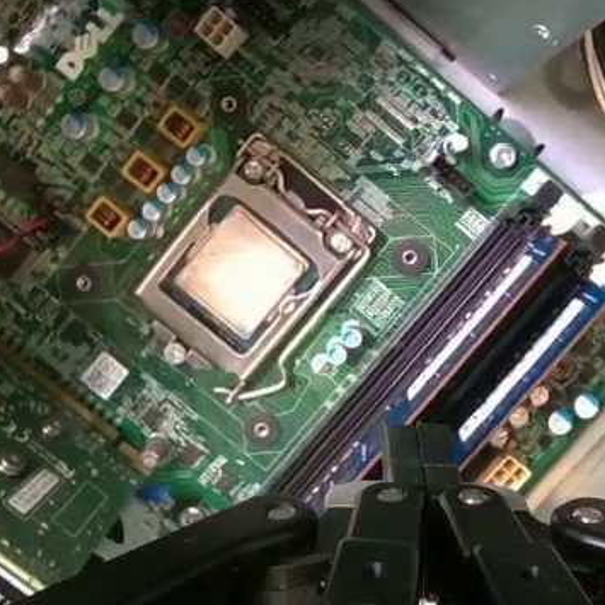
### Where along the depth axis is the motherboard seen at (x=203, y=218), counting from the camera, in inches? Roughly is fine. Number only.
8

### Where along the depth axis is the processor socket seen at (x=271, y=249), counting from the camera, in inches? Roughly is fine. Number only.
8

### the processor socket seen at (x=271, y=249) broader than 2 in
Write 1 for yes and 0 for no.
1

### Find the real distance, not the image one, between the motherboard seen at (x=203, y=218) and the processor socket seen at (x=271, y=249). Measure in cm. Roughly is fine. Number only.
2

